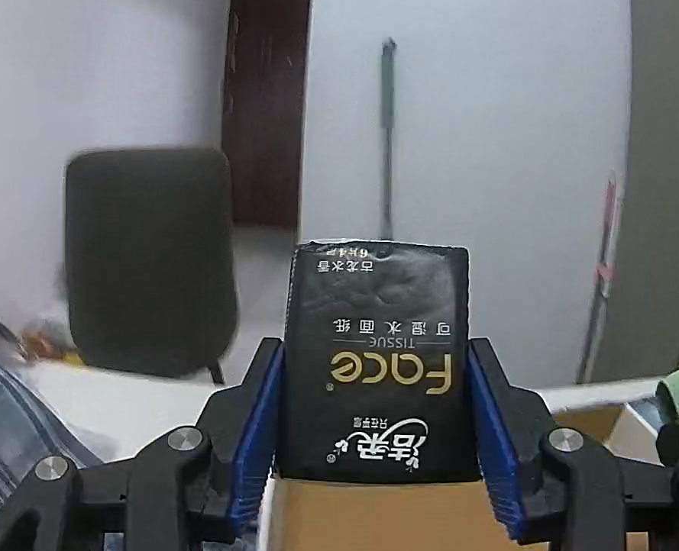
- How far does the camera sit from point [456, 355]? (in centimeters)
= 11
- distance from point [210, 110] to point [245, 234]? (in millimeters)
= 1112
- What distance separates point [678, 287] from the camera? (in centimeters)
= 88
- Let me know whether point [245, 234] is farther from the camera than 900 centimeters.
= no
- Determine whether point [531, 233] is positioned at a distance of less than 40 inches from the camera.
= no
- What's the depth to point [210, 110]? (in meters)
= 3.65
